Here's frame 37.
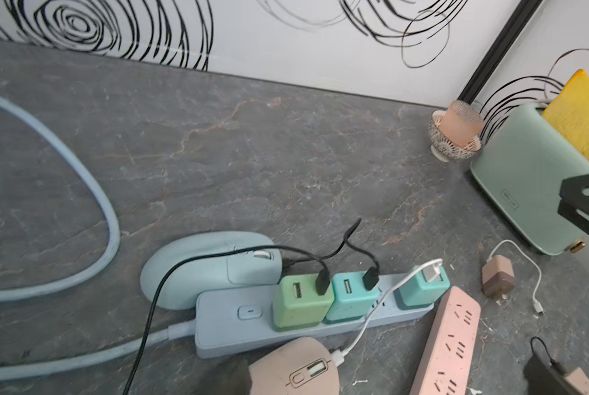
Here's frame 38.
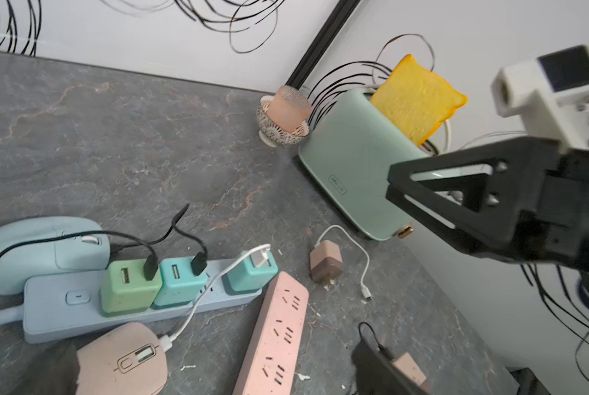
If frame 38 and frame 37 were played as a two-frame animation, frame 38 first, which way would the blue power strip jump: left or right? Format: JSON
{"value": "right"}

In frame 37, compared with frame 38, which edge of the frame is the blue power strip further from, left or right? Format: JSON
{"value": "left"}

